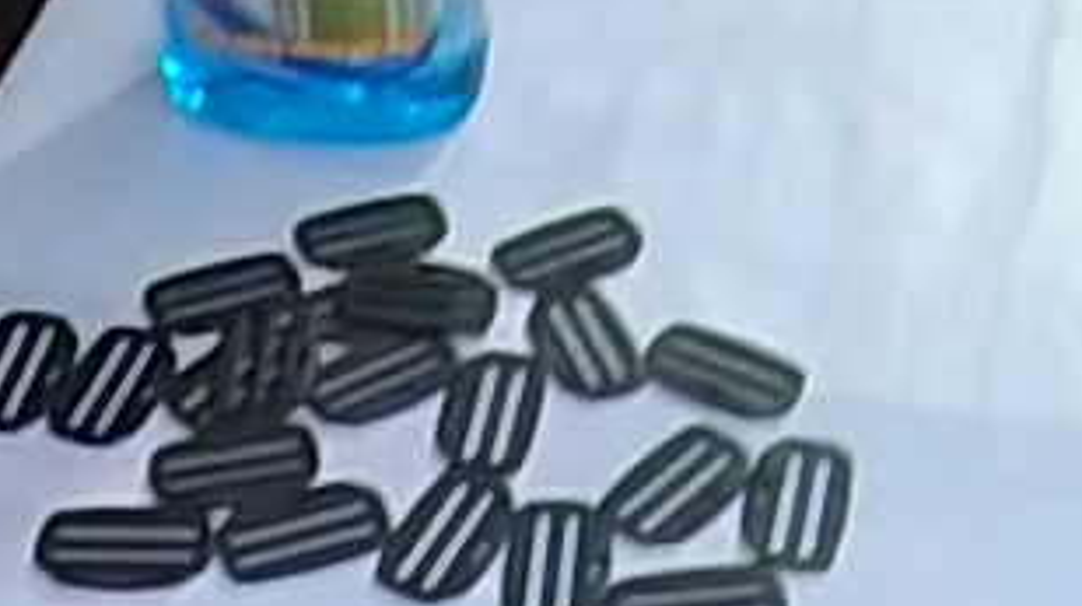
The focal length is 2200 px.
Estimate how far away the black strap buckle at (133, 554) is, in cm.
59.5
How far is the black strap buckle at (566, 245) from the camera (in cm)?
68.2
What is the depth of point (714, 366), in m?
0.64
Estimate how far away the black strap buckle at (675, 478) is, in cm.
61.2
